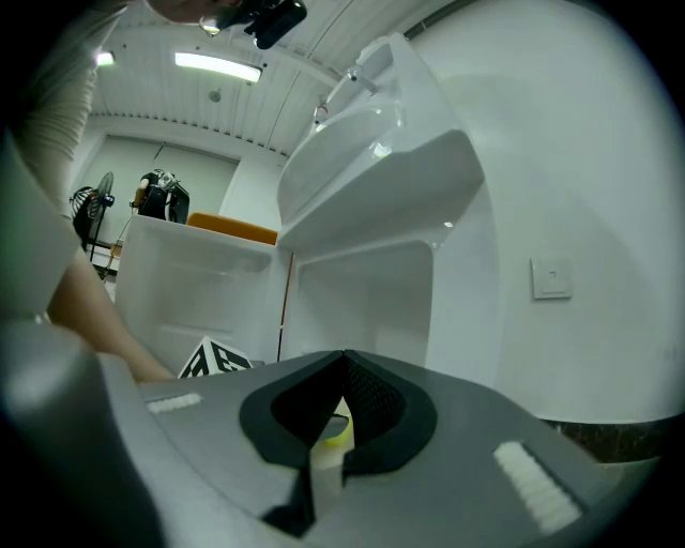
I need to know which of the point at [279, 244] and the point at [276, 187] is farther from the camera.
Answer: It's the point at [276, 187].
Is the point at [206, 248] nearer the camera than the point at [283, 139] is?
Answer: Yes.
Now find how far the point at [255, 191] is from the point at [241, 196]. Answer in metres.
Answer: roughly 0.27 metres
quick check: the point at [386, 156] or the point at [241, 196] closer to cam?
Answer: The point at [386, 156] is the nearer one.
